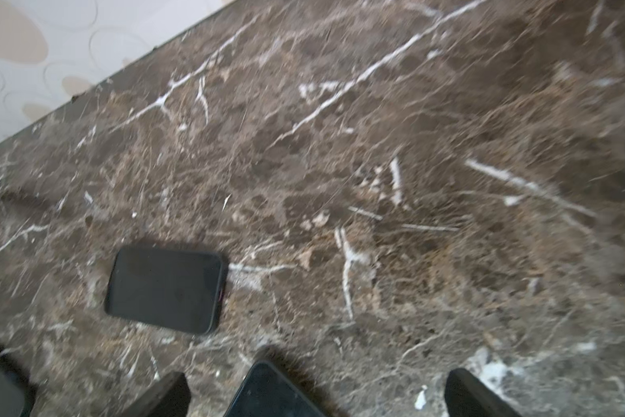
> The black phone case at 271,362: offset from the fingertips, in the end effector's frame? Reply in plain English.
Measured from the fingertips in the end effector's frame, the black phone case at 271,362 lies 0.036 meters to the left, 0.098 meters down and 0.088 meters forward.
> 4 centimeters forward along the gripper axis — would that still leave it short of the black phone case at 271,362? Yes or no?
yes
